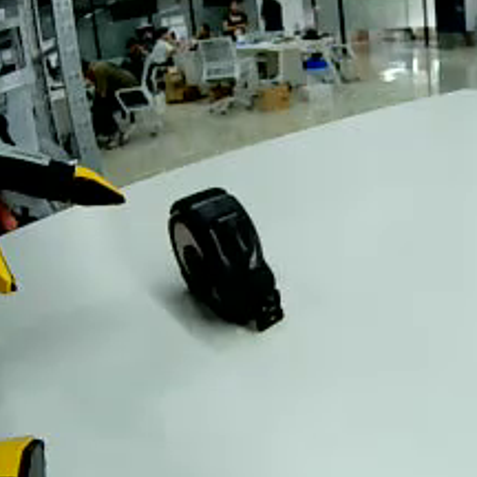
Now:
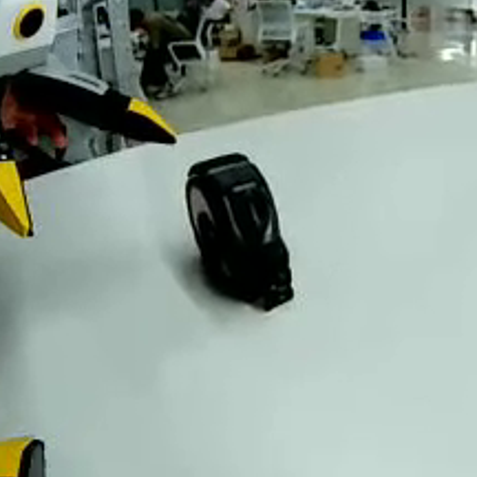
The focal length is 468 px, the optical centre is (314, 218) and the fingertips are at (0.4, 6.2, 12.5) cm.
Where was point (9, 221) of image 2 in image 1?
out of view
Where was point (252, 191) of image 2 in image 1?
[235, 220]
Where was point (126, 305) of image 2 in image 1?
[121, 341]
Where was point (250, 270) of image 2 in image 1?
[239, 295]
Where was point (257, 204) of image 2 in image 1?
[241, 232]
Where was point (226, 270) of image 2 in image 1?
[217, 296]
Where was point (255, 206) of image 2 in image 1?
[240, 234]
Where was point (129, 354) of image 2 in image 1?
[134, 386]
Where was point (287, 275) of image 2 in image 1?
[275, 297]
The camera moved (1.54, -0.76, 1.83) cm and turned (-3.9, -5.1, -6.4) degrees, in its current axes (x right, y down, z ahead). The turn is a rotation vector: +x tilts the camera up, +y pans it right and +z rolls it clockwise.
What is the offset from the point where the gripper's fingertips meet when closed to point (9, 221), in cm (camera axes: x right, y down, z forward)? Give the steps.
Match in image 1: out of view, so can't triangulate
Estimated depth ≈ 21.4 cm
Right of the camera ≈ -16.4 cm
Down from the camera ≈ 0.2 cm
From the fingertips = (right, down, depth) - fingertips = (-16.4, 0.2, 21.4) - (0.4, 6.2, 12.5) = (-16.8, -6.0, 8.9) cm
Would closing now pinch that exact spot? no
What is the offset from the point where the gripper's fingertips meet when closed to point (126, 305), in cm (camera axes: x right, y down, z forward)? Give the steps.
Match in image 1: (121, 341)
Lens distortion: too large to triangulate
Estimated depth ≈ 30.5 cm
Right of the camera ≈ -13.1 cm
Down from the camera ≈ 6.1 cm
From the fingertips = (right, down, depth) - fingertips = (-13.1, 6.1, 30.5) - (0.4, 6.2, 12.5) = (-13.5, -0.1, 18.0) cm
Would closing now pinch that exact spot? no
